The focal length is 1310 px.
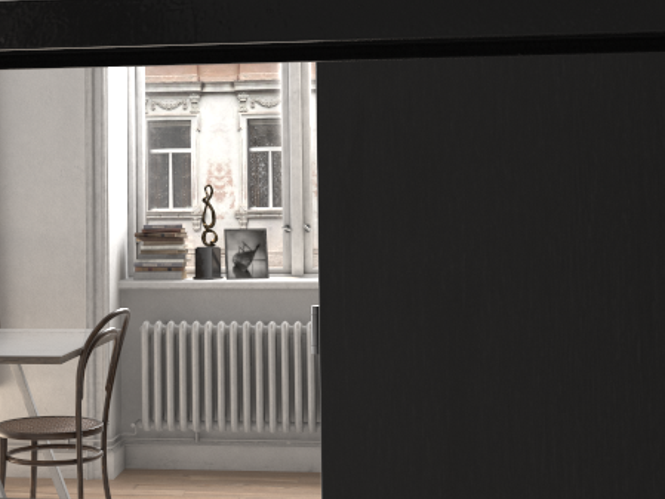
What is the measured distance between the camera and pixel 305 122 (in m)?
6.86

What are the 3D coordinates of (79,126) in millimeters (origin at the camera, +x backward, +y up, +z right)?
(-6416, 607, -1255)

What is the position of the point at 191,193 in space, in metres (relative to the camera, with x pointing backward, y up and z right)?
(-6.91, 0.30, -0.74)

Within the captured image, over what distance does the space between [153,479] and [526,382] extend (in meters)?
5.47

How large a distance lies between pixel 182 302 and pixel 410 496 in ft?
18.3

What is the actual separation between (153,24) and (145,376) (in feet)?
19.9

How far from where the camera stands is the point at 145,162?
6.92m

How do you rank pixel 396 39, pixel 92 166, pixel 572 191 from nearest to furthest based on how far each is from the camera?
pixel 396 39 < pixel 572 191 < pixel 92 166

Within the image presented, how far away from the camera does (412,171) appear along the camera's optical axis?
118 cm

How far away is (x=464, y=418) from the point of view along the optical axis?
1.18 metres

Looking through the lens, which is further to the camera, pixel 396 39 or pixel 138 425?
pixel 138 425

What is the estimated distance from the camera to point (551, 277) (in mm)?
1176

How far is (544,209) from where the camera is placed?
1.17m

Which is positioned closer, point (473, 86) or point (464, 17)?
point (464, 17)

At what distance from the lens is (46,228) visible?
6439mm

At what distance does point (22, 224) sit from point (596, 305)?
219 inches

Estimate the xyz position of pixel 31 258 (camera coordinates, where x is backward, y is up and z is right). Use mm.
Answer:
(-6446, -48, -1493)

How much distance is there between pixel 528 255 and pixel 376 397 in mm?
182

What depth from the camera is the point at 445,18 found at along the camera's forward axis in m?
0.57

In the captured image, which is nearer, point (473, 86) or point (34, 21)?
point (34, 21)

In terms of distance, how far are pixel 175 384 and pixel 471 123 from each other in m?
5.58

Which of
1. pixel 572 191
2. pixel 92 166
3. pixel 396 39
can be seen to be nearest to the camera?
pixel 396 39

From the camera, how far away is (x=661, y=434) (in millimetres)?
1177
